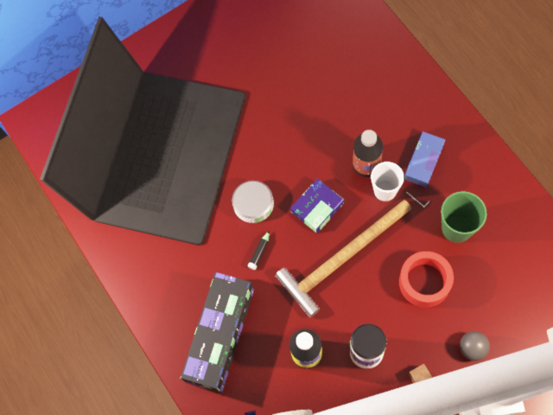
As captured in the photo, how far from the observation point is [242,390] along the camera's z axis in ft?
5.51

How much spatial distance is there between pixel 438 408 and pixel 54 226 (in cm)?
189.3

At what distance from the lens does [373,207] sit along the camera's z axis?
178.5cm

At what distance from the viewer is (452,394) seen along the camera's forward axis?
3.930 ft

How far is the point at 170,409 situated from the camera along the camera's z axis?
260.2cm

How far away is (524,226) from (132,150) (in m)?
0.84

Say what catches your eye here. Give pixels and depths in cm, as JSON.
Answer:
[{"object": "box", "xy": [424, 159], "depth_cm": 178.3}]

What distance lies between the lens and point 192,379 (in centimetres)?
162.2

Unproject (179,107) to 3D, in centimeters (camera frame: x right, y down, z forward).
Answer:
(-21.3, -21.9, 187.6)

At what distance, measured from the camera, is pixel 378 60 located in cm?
189.6

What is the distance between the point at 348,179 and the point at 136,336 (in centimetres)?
54.6

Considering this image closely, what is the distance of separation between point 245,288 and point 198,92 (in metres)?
0.48

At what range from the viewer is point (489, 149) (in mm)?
1810

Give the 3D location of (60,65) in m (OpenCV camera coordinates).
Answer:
(-0.480, -0.315, 1.895)

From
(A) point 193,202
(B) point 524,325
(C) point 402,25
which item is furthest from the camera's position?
(C) point 402,25

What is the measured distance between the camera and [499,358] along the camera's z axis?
1.20 metres

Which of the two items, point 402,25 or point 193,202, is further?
point 402,25

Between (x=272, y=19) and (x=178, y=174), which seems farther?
(x=272, y=19)
